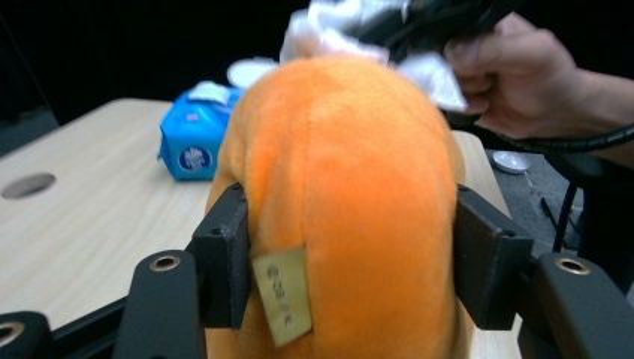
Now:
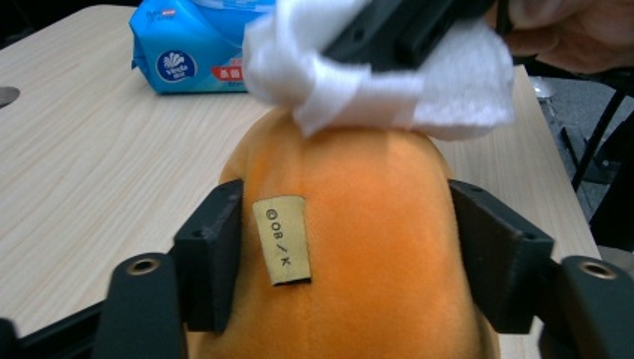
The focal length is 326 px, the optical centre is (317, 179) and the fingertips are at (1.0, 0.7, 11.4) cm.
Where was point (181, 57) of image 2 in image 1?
[200, 152]
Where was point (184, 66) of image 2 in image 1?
[202, 159]
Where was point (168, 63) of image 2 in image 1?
[188, 156]
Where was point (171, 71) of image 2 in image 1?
[190, 162]
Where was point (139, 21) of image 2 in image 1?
[168, 124]
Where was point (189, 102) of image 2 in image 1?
[202, 187]
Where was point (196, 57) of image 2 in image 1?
[212, 152]
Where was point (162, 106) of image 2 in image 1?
[179, 191]
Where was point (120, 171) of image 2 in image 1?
[144, 249]
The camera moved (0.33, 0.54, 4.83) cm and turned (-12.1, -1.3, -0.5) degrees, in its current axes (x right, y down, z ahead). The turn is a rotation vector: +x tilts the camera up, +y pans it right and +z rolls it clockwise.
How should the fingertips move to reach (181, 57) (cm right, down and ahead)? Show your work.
Match in image 1: (200, 152)
Lens distortion: small
Without the rotation = (200, 152) rotated by (12.1, 1.3, 0.5) degrees = (204, 80)
Parallax in x = 204 − 181 = 23 px
Pixels from centre = 204 − 317 = -113 px
Depth = (focal length × move right − pixels from centre × move ahead) ÷ parallax = (326 × 0.33 − (-113) × 4.83) ÷ 23 = (107.58 − (-545.79)) ÷ 23 = 653.37 ÷ 23 = 28.4 cm
Right of the camera ≈ -11.9 cm
Down from the camera ≈ -10.8 cm
From the fingertips = (right, down, depth) − fingertips = (-11.9, -10.8, 28.4) − (1.0, 0.7, 11.4) = (-12.9, -11.5, 17.0) cm
If I closed now, would that point be between the fingertips? no
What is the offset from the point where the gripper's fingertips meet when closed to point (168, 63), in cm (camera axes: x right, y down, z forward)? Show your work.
Match in image 1: (188, 156)
Lens distortion: small
Without the rotation = (188, 156) rotated by (12.1, 1.3, 0.5) degrees = (192, 84)
Parallax in x = 192 − 168 = 24 px
Pixels from centre = 192 − 317 = -125 px
Depth = (focal length × move right − pixels from centre × move ahead) ÷ parallax = (326 × 0.33 − (-125) × 4.83) ÷ 24 = (107.58 − (-603.75)) ÷ 24 = 711.33 ÷ 24 = 29.6 cm
Right of the camera ≈ -13.7 cm
Down from the camera ≈ -10.7 cm
From the fingertips = (right, down, depth) − fingertips = (-13.7, -10.7, 29.6) − (1.0, 0.7, 11.4) = (-14.7, -11.4, 18.2) cm
If I closed now, would that point be between the fingertips? no
